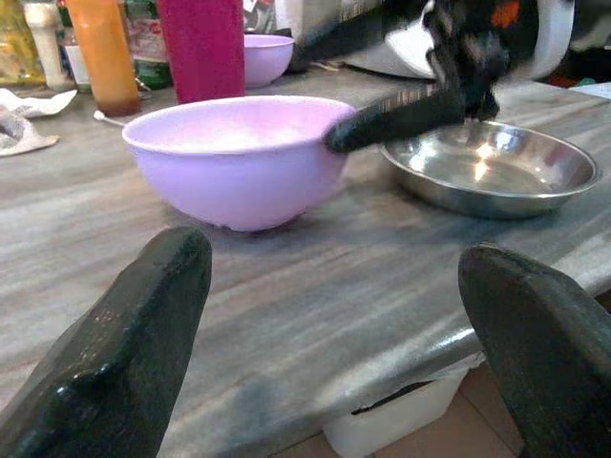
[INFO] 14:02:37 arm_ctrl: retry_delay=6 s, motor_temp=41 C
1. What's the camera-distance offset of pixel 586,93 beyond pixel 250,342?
about 41.4 cm
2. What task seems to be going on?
Grasping or moving a bowl
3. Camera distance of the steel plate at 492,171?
about 31.5 cm
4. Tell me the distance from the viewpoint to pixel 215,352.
about 16.8 cm
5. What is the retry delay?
6 s
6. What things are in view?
Two light purple bowls, a shiny metal dish, bottles, a tall magenta object, a white bin and dark gripper parts on or around a counter.
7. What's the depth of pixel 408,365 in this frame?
about 16.7 cm
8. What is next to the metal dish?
A light purple bowl is next to the metal dish on the counter.
